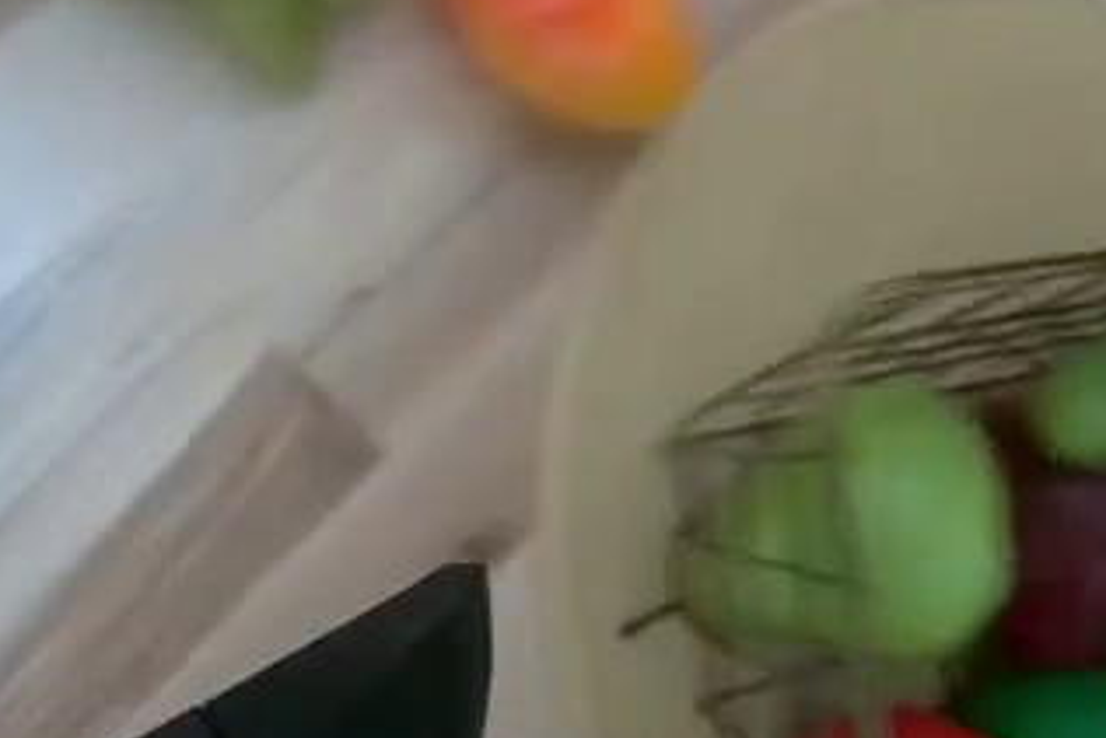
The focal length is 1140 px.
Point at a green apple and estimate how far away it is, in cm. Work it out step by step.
Pixel: (845, 557)
Edges: (724, 496), (1009, 534)
Span in pixels = sqrt((1009 - 724)^2 + (534 - 496)^2) = 288 px
Actual span: about 7.9 cm
Distance = focal length * actual span / span in pixels = 1140 * 7.9 / 288 = 31.3 cm
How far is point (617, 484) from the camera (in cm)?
32.4
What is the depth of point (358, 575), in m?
0.29
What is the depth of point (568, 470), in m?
0.32
